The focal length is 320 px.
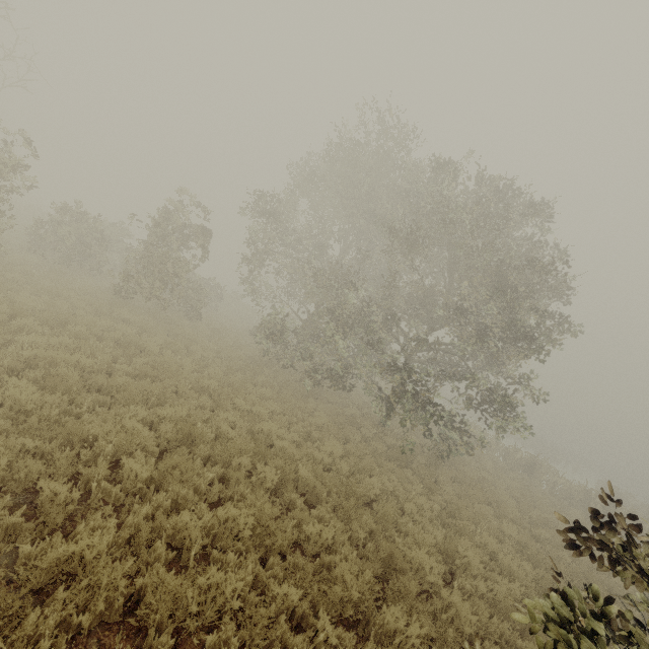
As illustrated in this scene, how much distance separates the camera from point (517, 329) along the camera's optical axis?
36.4ft

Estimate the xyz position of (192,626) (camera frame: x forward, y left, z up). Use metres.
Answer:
(3.86, 1.58, -3.59)

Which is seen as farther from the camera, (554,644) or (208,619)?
(208,619)

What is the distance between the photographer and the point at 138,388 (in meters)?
8.17

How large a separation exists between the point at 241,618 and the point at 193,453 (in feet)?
11.7

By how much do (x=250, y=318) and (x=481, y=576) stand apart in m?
29.1

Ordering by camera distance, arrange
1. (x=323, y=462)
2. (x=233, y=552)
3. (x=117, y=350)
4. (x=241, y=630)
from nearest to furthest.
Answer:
(x=241, y=630) < (x=233, y=552) < (x=323, y=462) < (x=117, y=350)

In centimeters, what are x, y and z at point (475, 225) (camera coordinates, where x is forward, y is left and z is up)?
(1140, -529, 347)

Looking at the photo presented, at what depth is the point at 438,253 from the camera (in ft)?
54.7

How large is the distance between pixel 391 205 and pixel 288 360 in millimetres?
9227

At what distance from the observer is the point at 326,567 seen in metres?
5.66

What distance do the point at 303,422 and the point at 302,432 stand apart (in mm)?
1626

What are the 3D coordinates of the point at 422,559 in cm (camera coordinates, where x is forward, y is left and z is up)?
(646, -195, -467)

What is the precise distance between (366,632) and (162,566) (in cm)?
312

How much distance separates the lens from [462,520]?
9.67m

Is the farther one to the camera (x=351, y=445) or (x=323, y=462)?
(x=351, y=445)

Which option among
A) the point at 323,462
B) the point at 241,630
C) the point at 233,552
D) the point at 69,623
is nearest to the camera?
the point at 69,623

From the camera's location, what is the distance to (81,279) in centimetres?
1639

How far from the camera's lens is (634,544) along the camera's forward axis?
134 inches

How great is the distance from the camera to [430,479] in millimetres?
11953

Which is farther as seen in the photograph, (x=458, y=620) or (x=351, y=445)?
(x=351, y=445)

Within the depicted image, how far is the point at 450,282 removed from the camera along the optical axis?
1530 centimetres
